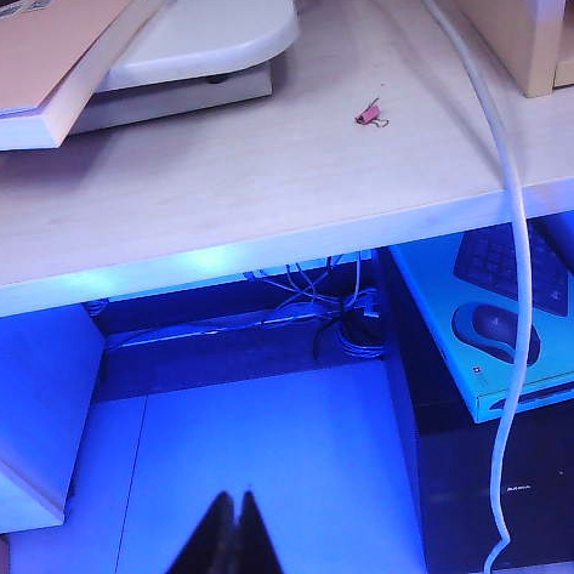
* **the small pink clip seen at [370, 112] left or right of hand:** right
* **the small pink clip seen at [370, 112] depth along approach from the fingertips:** 32.9 cm
